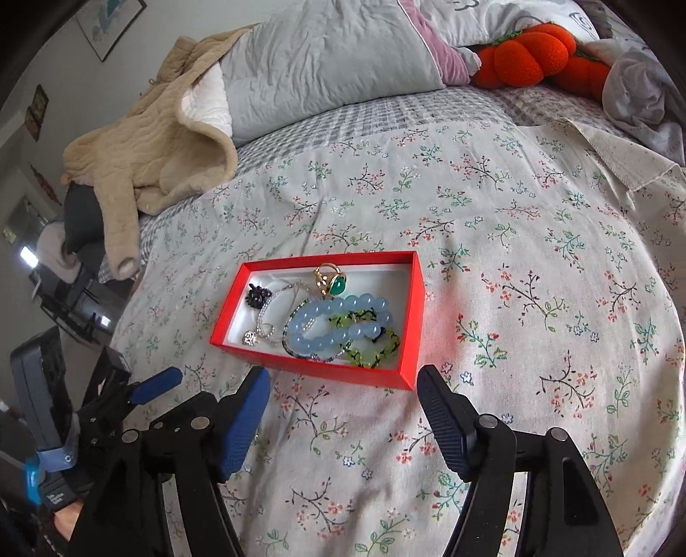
(1) depth from camera for the spot at pixel [411, 358]
Solution: Approx. 0.175m.
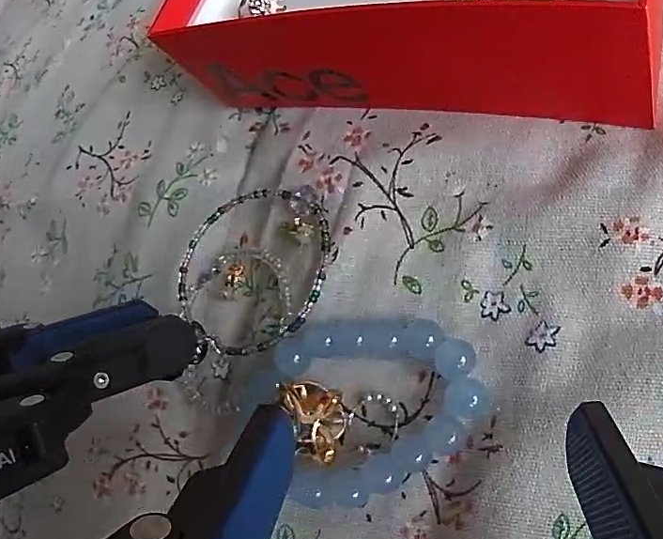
(2) depth from camera for the spot at pixel [72, 137]
Solution: Approx. 0.302m.
